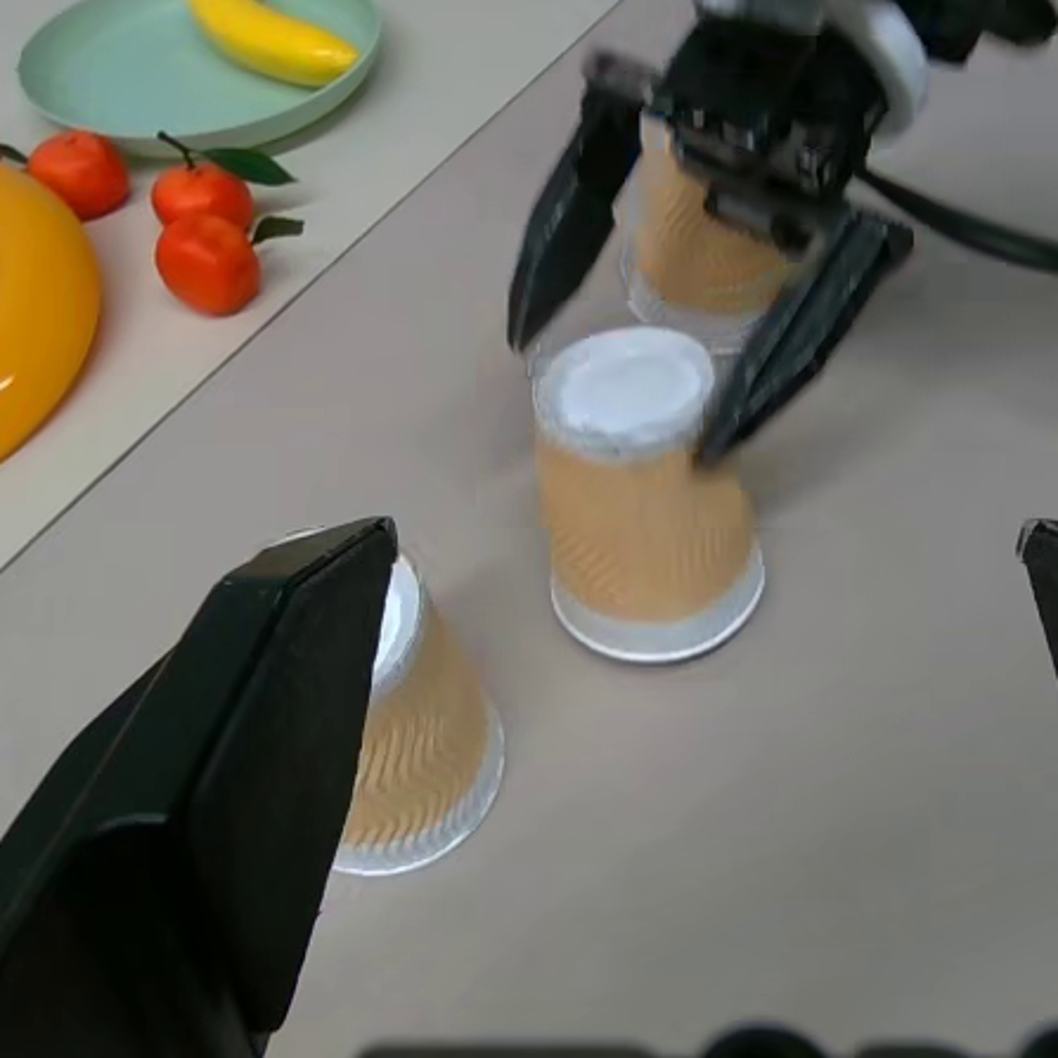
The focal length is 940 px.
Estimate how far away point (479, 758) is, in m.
0.260
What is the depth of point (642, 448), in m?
0.244
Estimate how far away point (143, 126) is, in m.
0.480
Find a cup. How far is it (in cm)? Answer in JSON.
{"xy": [656, 559], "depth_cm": 27.0}
